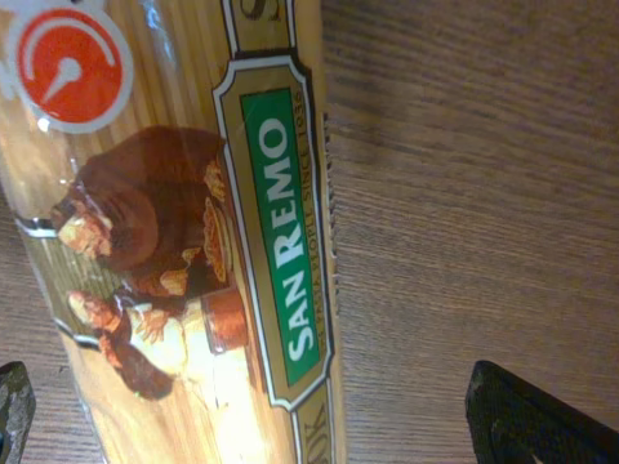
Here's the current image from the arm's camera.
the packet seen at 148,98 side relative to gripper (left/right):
left
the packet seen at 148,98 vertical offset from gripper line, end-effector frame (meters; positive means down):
-0.062
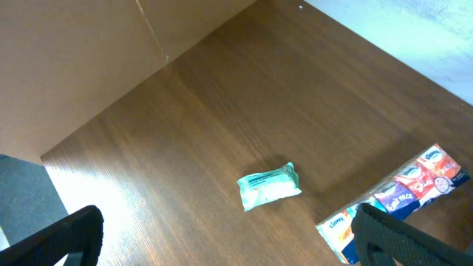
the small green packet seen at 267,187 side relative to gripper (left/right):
right
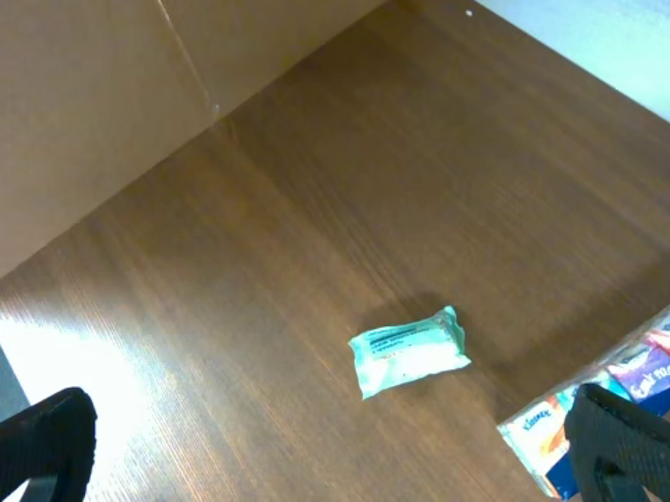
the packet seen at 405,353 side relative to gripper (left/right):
right
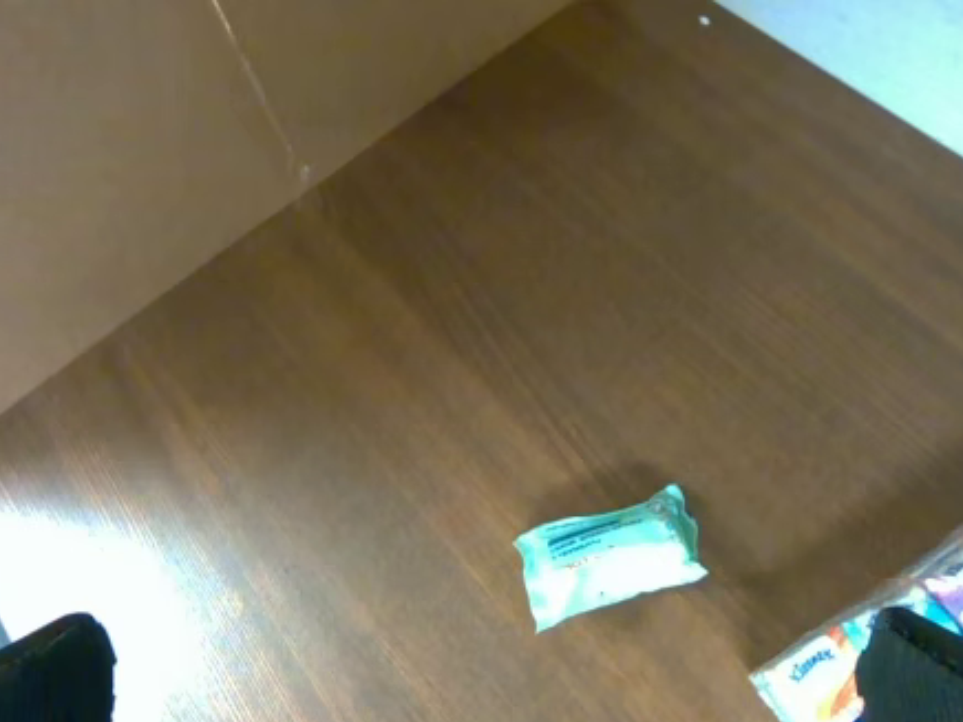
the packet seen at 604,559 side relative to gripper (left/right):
right
